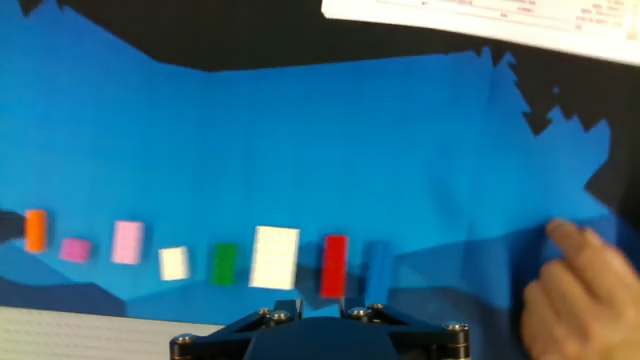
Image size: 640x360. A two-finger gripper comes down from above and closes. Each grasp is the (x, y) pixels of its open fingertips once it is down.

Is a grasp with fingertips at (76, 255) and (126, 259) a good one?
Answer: No

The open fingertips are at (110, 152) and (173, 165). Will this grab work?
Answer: No

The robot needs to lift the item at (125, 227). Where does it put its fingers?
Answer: [[105, 238], [154, 243]]

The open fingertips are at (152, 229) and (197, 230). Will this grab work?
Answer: No

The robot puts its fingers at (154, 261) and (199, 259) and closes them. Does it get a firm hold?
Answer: Yes

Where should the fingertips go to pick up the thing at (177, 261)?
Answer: [[151, 265], [201, 259]]

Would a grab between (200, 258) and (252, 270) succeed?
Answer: Yes

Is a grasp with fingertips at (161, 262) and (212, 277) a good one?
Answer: No

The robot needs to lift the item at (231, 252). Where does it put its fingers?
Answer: [[201, 262], [249, 263]]

